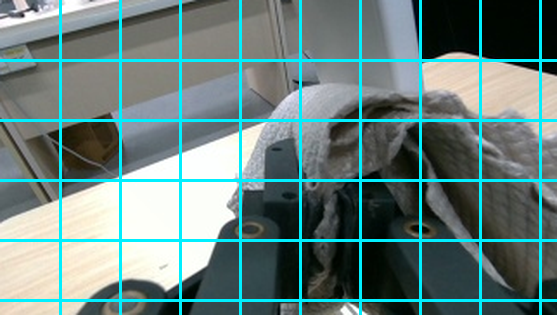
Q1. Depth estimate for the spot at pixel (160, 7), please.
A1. 1.452 metres

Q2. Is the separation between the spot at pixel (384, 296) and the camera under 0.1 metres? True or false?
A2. true

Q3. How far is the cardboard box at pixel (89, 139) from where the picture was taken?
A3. 1.805 metres

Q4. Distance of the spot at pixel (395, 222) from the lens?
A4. 0.074 metres

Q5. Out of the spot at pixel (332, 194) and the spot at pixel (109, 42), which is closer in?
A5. the spot at pixel (332, 194)

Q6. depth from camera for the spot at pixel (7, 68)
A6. 1.351 metres

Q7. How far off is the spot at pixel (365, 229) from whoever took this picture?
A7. 0.077 metres

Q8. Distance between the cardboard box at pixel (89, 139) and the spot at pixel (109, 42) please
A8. 0.563 metres

